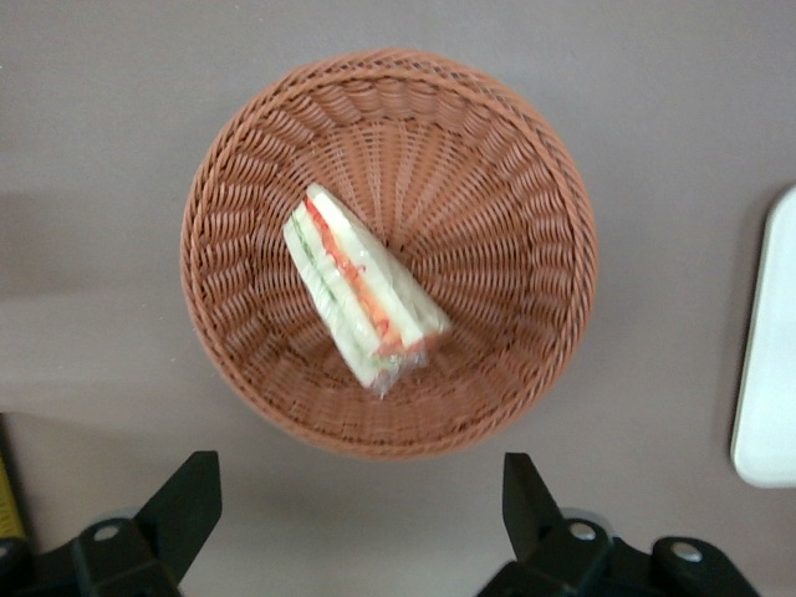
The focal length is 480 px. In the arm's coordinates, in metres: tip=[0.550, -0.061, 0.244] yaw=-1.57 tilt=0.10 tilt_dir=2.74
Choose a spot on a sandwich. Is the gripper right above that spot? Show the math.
Sandwich: pixel (361, 292)
Where the gripper would land: (386, 344)
Gap right in the picture ≈ -0.016 m
Gap up in the picture ≈ 0.025 m
Picture right, in the arm's axes = (cos(yaw), sin(yaw)) = (cos(-1.57), sin(-1.57)) = (0.001, -1.000)
Picture up, in the arm's axes = (-sin(yaw), cos(yaw)) = (1.000, 0.001)
Move = gap right × picture right + gap up × picture up = -0.016 × (0.001, -1.000) + 0.025 × (1.000, 0.001) = (0.025, 0.016) m
New position = tip + move = (0.550, -0.061) + (0.025, 0.016) = (0.575, -0.045) m
Length of the move = √(0.025² + 0.016²) = 0.030 m
Lined up (within 0.02 m)? 0.030 ≥ 0.02, so no
